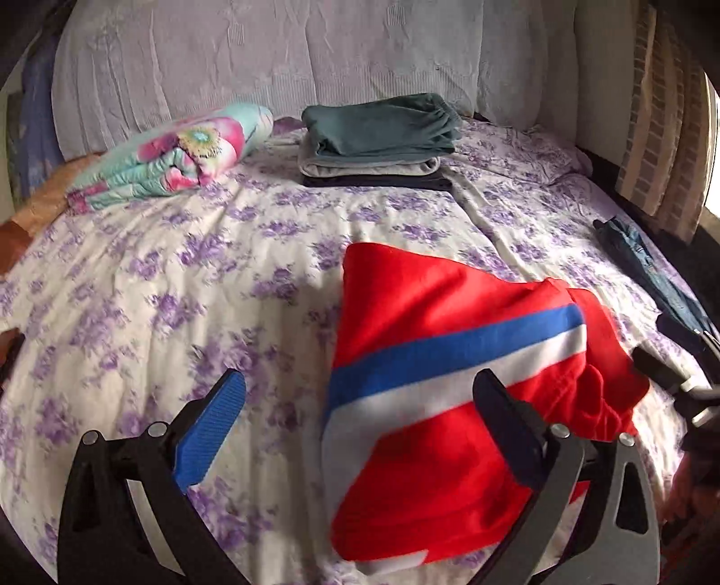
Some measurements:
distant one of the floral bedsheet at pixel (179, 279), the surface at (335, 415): floral bedsheet at pixel (179, 279)
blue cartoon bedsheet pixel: Not found
